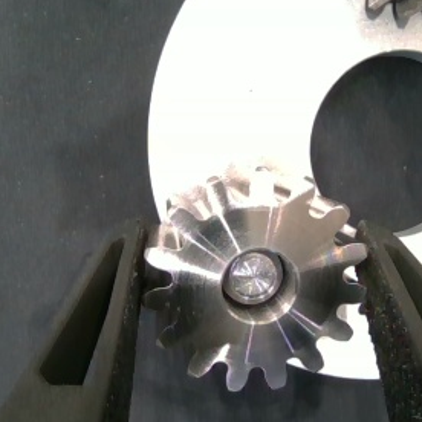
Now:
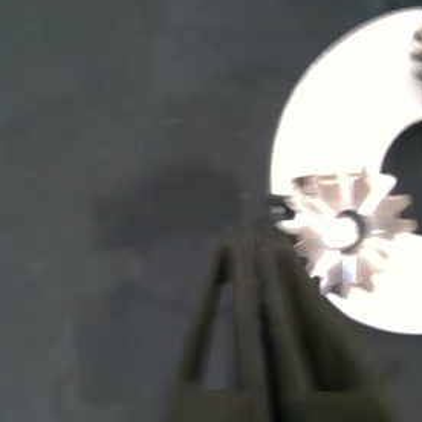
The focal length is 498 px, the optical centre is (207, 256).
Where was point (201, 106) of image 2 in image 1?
out of view
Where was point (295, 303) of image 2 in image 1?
on the gripper
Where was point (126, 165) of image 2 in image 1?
out of view
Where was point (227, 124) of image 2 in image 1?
[41, 61]
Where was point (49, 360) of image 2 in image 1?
out of view
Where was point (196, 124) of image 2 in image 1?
out of view
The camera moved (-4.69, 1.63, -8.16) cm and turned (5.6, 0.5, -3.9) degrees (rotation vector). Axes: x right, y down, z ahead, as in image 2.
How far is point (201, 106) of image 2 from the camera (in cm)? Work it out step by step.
Same point in image 1: out of view, so can't triangulate
Depth by eye ≈ 20.5 cm
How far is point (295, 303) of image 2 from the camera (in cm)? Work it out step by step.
Same point in image 1: it moves with the camera, so can't triangulate
Depth by eye ≈ 10.3 cm
